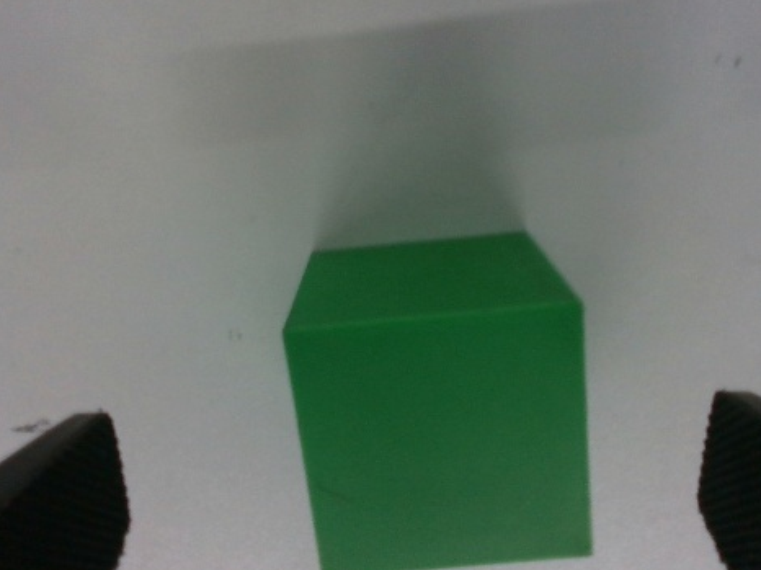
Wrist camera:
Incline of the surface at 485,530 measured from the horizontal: 2°
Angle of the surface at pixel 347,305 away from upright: 1°
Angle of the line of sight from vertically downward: 18°
